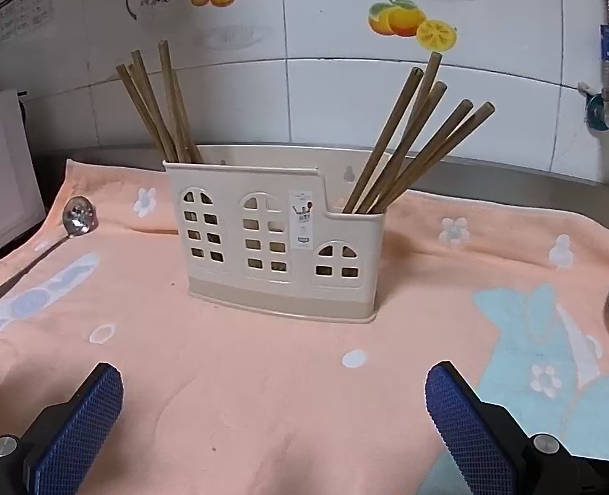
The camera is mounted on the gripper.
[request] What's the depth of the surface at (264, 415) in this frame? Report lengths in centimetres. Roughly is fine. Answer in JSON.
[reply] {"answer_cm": 25}
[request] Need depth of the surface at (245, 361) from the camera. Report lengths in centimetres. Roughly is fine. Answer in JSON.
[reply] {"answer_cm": 30}
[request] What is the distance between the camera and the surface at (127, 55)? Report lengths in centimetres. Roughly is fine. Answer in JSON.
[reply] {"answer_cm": 46}
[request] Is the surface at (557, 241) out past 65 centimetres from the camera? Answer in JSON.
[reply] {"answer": false}
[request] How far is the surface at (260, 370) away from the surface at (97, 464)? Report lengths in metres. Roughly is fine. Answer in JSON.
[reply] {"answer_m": 0.15}
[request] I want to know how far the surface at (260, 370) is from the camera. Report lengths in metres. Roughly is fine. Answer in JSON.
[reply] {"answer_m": 0.29}
